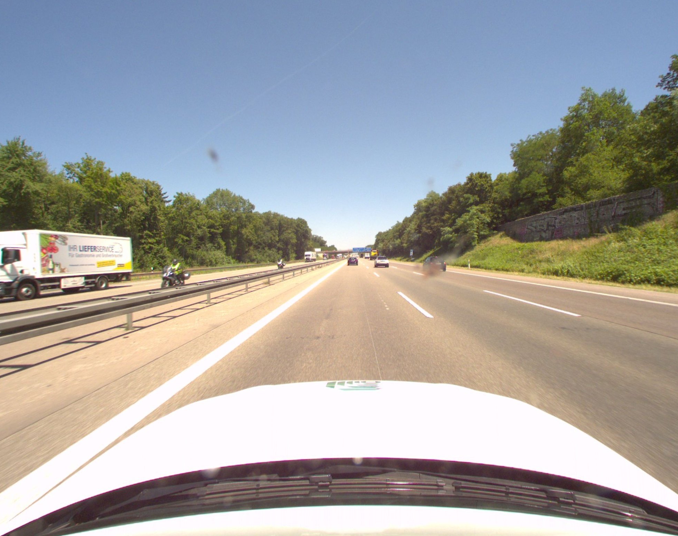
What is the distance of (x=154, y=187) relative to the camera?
7108 cm

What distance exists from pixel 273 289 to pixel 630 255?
2045cm

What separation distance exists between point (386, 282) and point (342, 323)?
11.8 metres

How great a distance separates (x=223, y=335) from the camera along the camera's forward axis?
6.77 metres

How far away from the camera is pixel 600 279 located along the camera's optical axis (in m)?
19.1

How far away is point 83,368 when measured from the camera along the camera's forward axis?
16.1 feet

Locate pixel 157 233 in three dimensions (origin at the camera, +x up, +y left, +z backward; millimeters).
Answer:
(7195, 37107, -69852)

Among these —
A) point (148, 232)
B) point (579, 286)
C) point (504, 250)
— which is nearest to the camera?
point (579, 286)

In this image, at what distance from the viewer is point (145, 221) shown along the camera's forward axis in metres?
69.7

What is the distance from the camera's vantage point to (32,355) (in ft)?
18.4

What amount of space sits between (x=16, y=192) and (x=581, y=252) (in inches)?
2511

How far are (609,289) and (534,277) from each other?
8.00m

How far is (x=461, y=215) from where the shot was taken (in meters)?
57.1

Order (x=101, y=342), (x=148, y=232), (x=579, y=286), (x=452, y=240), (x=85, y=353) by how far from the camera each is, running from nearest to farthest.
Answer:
1. (x=85, y=353)
2. (x=101, y=342)
3. (x=579, y=286)
4. (x=452, y=240)
5. (x=148, y=232)

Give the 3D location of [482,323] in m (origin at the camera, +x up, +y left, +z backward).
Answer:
(-1.22, -3.25, -7.56)

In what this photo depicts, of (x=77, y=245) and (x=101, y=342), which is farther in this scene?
(x=77, y=245)

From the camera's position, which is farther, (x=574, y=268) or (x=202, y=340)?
(x=574, y=268)

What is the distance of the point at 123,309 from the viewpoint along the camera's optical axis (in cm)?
679

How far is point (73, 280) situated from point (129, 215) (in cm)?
4672

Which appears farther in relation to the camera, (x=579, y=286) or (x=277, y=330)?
(x=579, y=286)

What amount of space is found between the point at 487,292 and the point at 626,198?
2151 centimetres

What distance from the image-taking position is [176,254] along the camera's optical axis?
248ft

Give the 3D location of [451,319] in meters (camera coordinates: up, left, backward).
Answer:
(-1.20, -2.69, -7.99)
